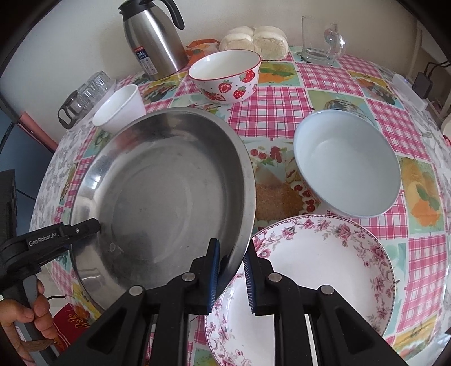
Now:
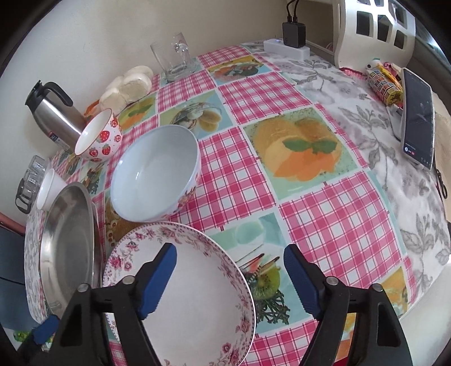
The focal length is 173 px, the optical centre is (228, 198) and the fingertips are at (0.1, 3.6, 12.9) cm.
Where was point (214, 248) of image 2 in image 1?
[384, 262]
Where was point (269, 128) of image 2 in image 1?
[410, 168]
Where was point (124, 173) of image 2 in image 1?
[311, 135]
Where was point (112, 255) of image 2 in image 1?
[256, 236]
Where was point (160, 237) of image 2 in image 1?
[328, 233]
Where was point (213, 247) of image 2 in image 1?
[384, 261]
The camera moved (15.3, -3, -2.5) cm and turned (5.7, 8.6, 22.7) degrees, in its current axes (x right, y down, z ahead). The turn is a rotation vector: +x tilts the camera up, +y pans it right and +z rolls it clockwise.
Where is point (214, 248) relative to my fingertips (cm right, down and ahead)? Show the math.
In image 1: (384, 262)
Lens distortion: too large to triangulate
Estimated depth: about 14.6 cm
Right of the camera = (x - centre x) * depth / focal length = (214 - 228) * 14.6 / 173 = -1.2 cm
Down from the camera = (y - centre y) * depth / focal length = (248 - 198) * 14.6 / 173 = 4.2 cm
From the fingertips = (right, down, depth) - fingertips = (-1.2, 4.2, 14.6) - (0.1, 3.6, 12.9) = (-1.3, 0.6, 1.7) cm
Between the fingers? maybe
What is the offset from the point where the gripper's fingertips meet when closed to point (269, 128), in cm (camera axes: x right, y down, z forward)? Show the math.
In image 1: (410, 168)
Lens distortion: too large to triangulate
Estimated depth: about 21.2 cm
Right of the camera: about 5.4 cm
Down from the camera: about -9.2 cm
From the fingertips = (right, down, depth) - fingertips = (5.4, -9.2, 21.2) - (0.1, 3.6, 12.9) = (5.3, -12.8, 8.3) cm
Between the fingers? no
